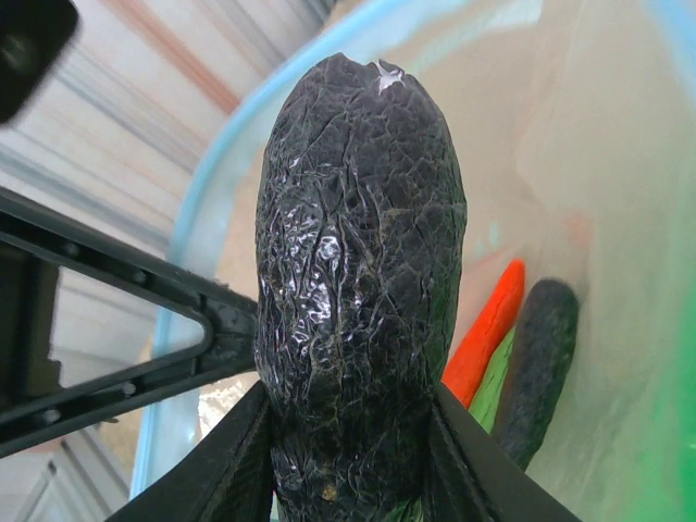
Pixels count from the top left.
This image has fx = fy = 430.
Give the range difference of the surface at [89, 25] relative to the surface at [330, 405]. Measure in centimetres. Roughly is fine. 40 cm, approximately.
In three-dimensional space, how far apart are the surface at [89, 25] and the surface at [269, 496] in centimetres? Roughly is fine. About 57 cm, straight-line.
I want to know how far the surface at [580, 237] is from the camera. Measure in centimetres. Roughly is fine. It's 33 cm away.
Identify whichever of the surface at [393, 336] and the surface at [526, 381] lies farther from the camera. It would be the surface at [526, 381].
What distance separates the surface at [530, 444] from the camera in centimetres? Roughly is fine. It's 28 cm away.
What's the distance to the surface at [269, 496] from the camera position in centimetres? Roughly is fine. About 9 cm.
